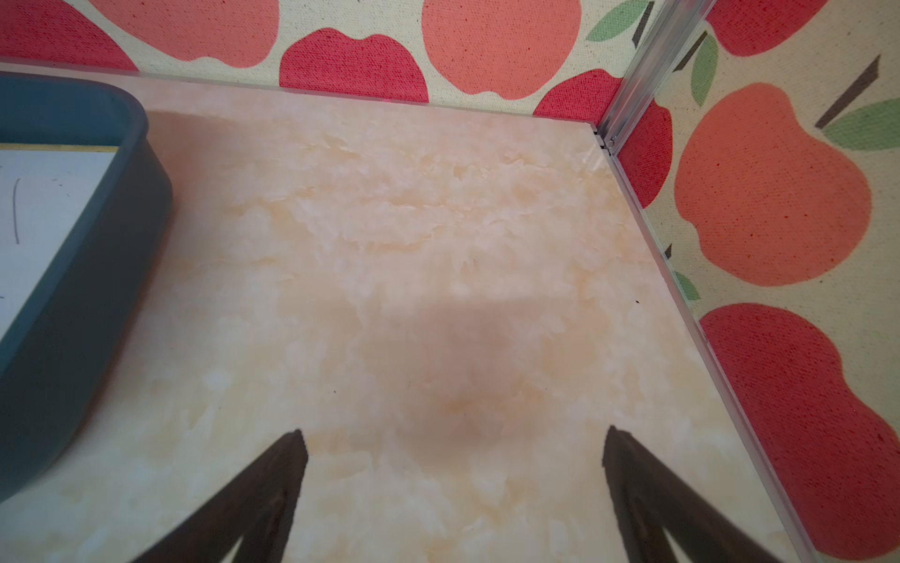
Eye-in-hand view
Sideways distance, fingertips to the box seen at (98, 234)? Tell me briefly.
It comes to 192 mm to the left.
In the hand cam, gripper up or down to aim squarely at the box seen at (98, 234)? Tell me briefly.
Move up in the image.
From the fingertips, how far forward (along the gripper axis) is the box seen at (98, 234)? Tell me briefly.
The box seen at (98, 234): 98 mm.
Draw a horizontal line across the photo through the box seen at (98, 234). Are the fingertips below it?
Yes.
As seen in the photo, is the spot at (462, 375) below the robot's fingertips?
No.
